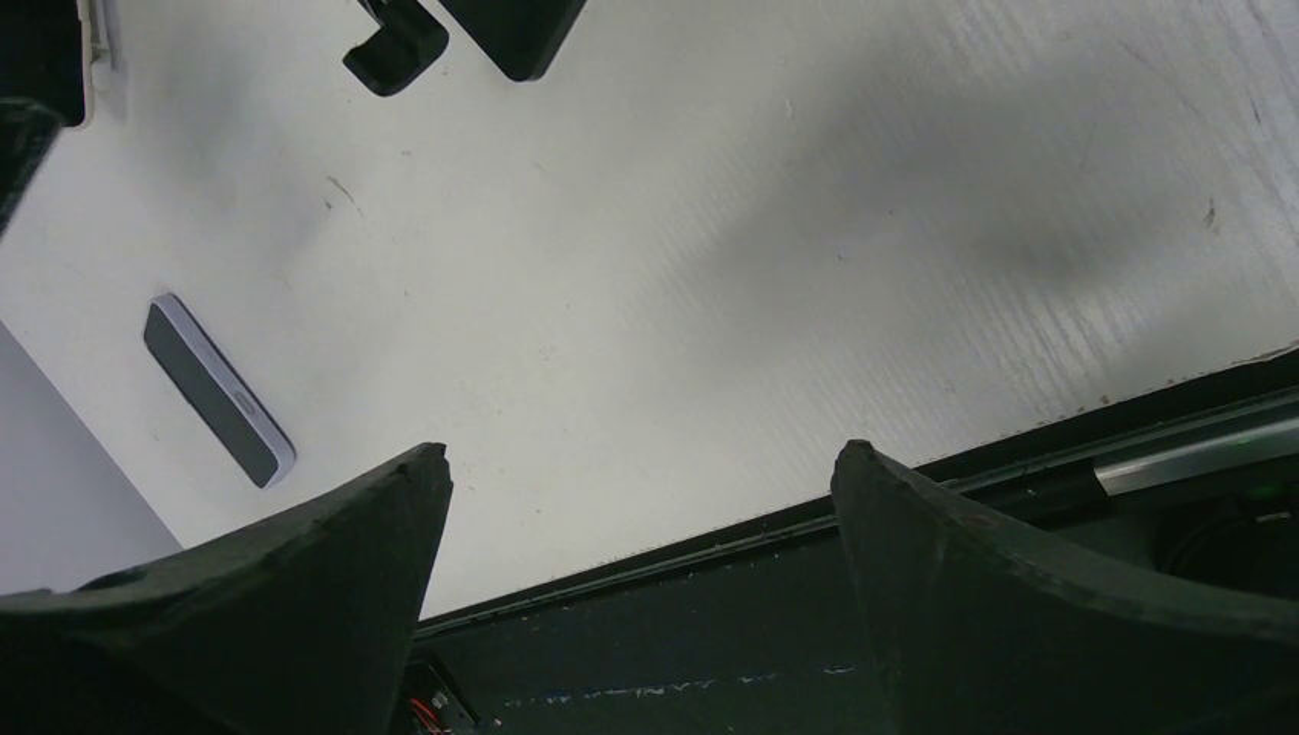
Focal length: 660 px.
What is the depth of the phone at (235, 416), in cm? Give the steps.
Real span ≈ 15.2 cm
Endpoints: (150, 308), (282, 476)
Apparent span = sqrt((282 - 150)^2 + (476 - 308)^2) = 214 px
Depth = focal length * real span / apparent span = 660 * 15.2 / 214 = 46.9 cm
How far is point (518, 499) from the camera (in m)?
0.36
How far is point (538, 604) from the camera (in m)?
0.40
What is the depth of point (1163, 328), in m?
0.18
